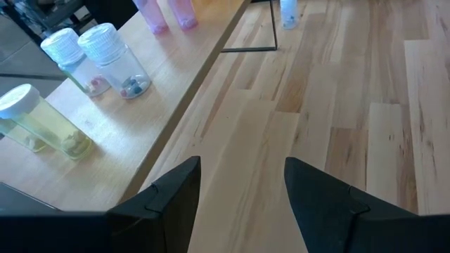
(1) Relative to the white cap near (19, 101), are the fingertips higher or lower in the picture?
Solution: In the picture, the fingertips appear lower than the white cap near (19, 101).
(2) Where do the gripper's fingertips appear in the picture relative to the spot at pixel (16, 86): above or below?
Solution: In the picture, the gripper's fingertips are below the spot at pixel (16, 86).
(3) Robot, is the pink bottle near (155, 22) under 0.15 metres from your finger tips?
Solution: no
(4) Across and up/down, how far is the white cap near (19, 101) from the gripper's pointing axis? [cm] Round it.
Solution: Aligning the claw with the white cap near (19, 101) in the end effector's frame takes 14 centimetres to the left and 2 centimetres up.
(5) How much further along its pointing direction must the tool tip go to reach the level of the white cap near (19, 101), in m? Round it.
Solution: Looks like 0.04 metres.
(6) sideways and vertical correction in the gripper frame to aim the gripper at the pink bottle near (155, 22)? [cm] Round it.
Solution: Move the gripper 10 centimetres to the left and 8 centimetres up.
